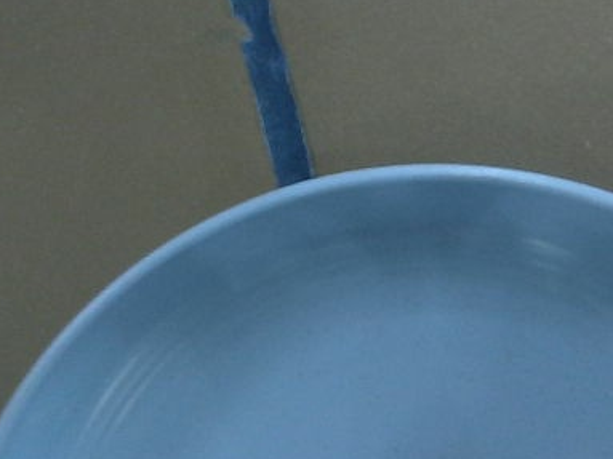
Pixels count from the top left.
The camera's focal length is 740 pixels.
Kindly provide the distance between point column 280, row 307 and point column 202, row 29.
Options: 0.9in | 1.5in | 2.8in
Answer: 2.8in
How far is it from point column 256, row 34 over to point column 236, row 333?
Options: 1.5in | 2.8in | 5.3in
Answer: 2.8in
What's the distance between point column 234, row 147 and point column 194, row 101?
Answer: 0.6in
